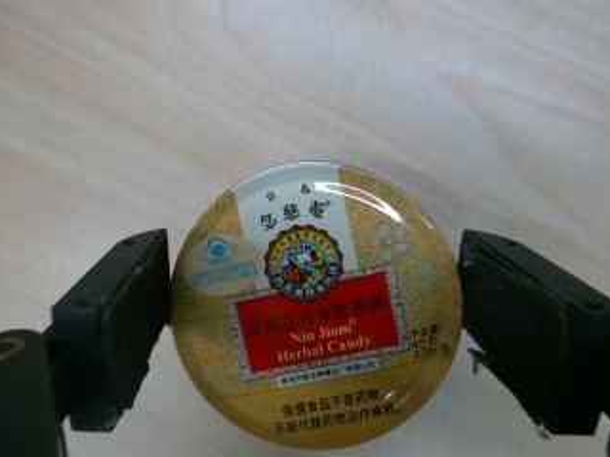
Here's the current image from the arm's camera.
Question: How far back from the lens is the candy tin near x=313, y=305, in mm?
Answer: About 83 millimeters from the camera.

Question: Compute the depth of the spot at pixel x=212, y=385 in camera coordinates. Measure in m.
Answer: I'd estimate 0.085 meters.

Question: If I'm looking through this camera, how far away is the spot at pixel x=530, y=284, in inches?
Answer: It's about 2.9 inches away.

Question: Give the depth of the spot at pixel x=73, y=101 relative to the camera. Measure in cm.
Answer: About 11.7 centimeters from the camera.

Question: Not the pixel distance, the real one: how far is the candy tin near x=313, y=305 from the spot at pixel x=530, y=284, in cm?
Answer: Looks like 3.8 centimeters.

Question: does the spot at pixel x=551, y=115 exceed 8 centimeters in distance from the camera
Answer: yes

